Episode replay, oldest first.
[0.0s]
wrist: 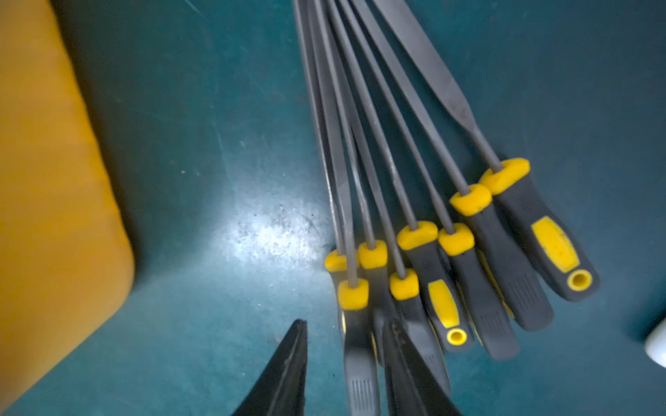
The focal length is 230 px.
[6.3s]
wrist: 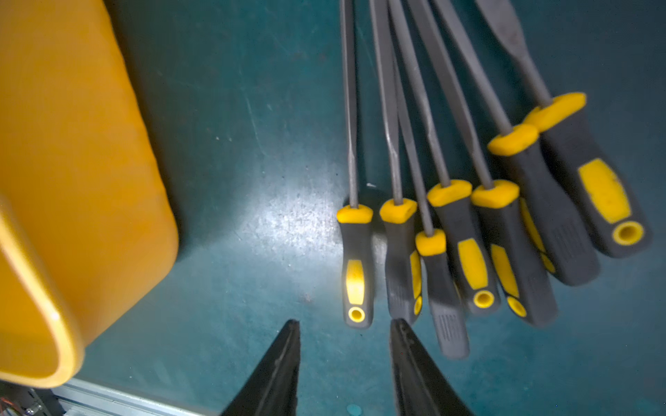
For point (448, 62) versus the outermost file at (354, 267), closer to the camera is point (448, 62).
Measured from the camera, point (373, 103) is 3.9 in away.
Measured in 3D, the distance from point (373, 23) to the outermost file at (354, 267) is 3.7 in.
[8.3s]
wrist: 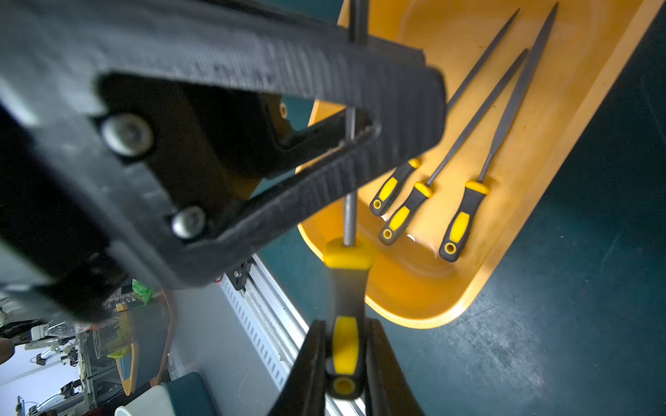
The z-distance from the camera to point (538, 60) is 6.3 in.
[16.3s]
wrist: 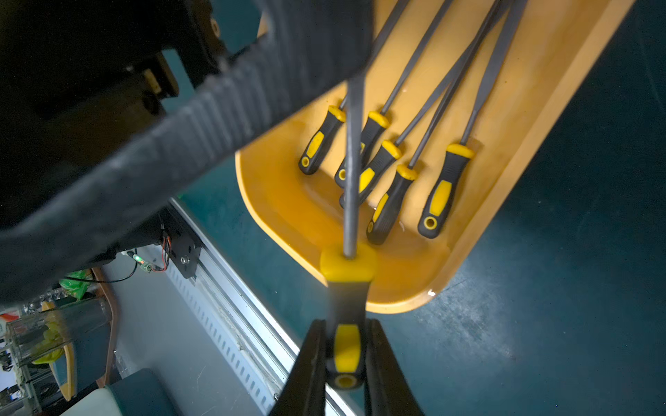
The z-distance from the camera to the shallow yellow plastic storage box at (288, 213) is 6.9 in.
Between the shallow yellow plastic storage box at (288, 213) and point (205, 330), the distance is 11.5 in.
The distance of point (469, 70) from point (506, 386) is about 7.9 in.
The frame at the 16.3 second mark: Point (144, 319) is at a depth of 18.1 in.
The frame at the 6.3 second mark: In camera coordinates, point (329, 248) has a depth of 5.1 in.
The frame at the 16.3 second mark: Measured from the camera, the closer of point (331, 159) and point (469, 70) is point (469, 70).
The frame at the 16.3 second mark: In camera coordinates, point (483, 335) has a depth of 6.5 in.
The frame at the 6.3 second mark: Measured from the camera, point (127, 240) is 4.2 in away.
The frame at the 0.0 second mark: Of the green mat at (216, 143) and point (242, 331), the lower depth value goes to the green mat at (216, 143).
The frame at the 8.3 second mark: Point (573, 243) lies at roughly 6.0 in from the camera.
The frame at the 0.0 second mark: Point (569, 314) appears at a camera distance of 4.5 in.
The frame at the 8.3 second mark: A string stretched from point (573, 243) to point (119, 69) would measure 9.0 in.
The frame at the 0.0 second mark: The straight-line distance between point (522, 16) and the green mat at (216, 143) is 5.0 in.
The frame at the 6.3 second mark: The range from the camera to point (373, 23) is 3.4 in.
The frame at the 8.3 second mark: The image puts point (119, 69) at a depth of 1.8 in.
